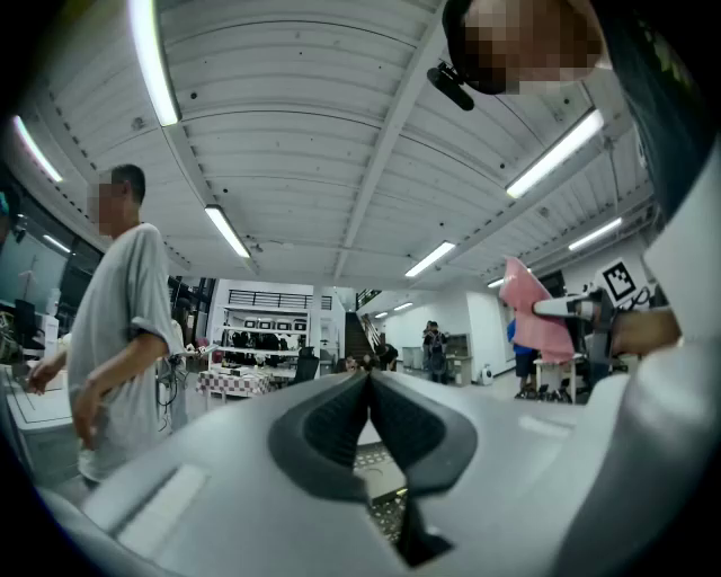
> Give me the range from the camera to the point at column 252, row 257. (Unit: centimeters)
It's about 314.0 centimeters away.
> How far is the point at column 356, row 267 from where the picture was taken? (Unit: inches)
149.9 inches from the camera.
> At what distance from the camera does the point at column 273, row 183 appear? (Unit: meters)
1.602 meters.
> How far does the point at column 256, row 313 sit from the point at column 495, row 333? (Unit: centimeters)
Roughly 611.5 centimeters in a straight line.
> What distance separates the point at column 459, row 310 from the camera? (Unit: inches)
Close to 165.9 inches.
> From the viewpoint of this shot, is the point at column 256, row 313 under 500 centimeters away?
Yes
